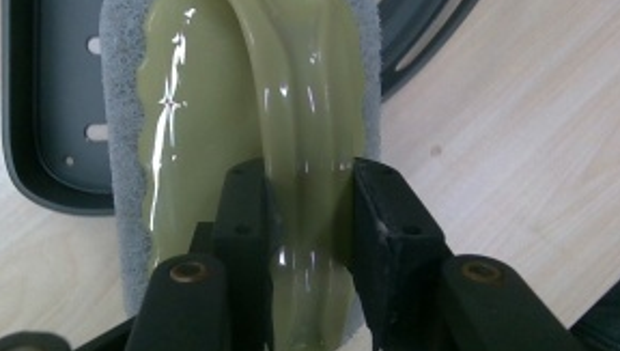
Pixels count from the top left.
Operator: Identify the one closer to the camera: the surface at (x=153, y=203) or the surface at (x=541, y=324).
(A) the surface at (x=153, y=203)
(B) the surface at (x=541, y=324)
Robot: (B)
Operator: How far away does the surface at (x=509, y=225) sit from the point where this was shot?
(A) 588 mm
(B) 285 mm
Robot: (B)
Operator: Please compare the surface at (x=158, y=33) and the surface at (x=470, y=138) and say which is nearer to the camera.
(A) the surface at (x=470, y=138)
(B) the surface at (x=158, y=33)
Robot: (B)
